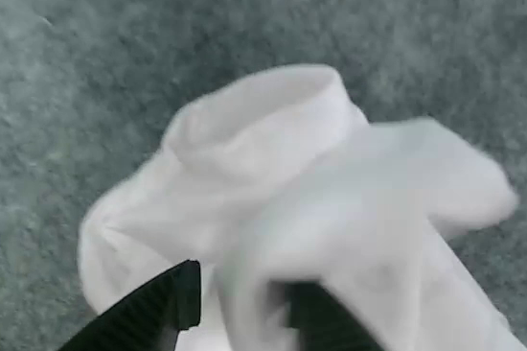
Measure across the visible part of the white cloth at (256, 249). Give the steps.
True size ≈ 13.4 cm
Endpoints: (80, 249), (450, 249)
Size in pixels = 450 − 80 = 370 px
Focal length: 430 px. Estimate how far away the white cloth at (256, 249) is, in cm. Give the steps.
Depth = focal length × true size ÷ size in pixels = 430 × 13.4 ÷ 370 = 15.6 cm
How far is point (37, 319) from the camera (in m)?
0.18
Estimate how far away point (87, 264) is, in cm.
15.9
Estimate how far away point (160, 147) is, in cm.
15.5
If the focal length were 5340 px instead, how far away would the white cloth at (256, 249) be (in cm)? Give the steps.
Depth = focal length × true size ÷ size in pixels = 5340 × 13.4 ÷ 370 = 193.4 cm
